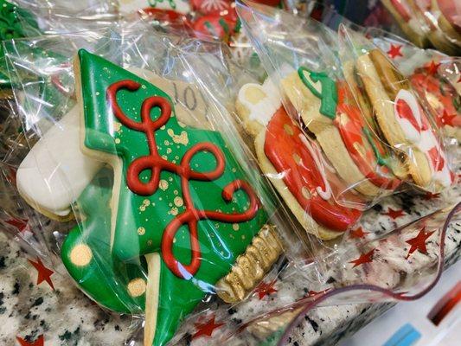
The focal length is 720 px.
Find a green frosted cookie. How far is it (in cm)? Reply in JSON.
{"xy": [98, 253], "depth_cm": 27.4}
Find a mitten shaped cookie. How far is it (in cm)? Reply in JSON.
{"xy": [295, 163], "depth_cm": 29.4}
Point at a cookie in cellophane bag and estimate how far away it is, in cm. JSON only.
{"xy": [143, 176], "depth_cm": 26.7}
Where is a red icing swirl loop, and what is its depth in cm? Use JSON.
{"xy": [180, 171], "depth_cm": 27.4}
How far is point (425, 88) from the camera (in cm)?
38.6
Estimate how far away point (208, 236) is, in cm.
27.6
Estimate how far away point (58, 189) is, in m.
0.271
